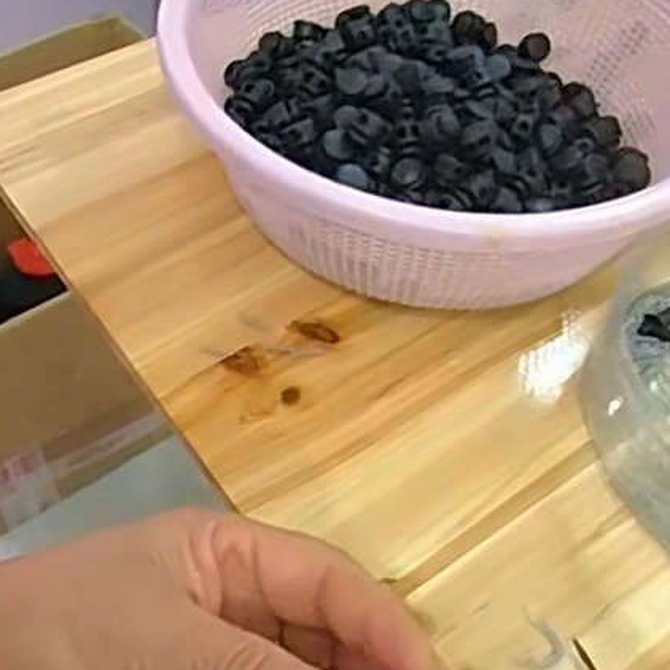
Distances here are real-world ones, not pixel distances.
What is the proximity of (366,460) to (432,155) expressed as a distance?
148 mm

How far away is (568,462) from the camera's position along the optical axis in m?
0.418

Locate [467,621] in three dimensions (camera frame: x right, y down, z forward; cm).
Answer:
(5.3, 11.4, 36.7)

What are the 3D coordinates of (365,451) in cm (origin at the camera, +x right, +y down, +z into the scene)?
(1.4, 5.2, 41.4)

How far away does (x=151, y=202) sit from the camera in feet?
1.648

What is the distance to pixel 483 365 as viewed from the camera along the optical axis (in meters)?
0.450

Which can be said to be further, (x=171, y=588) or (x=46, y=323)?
(x=46, y=323)

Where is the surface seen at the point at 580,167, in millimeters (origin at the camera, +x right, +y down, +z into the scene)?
(126, -86, 481)

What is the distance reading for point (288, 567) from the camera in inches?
9.52

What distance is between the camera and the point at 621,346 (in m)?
0.453

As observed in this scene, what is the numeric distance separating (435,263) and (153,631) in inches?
8.99

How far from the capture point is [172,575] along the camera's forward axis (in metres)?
0.239

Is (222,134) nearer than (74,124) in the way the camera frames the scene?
Yes

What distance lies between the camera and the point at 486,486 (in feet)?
1.338

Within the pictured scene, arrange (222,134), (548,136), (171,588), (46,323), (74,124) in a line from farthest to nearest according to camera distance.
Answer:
(46,323), (74,124), (548,136), (222,134), (171,588)

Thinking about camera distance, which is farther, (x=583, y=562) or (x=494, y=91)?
(x=494, y=91)

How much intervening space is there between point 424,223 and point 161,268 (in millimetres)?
166

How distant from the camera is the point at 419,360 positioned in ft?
1.470

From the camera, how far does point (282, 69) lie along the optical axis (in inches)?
19.99

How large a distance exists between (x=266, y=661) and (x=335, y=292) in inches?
10.68

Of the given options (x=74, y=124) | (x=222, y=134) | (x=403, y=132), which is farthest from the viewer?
(x=74, y=124)

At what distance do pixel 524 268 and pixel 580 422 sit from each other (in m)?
0.078

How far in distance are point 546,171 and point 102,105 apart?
0.874 ft
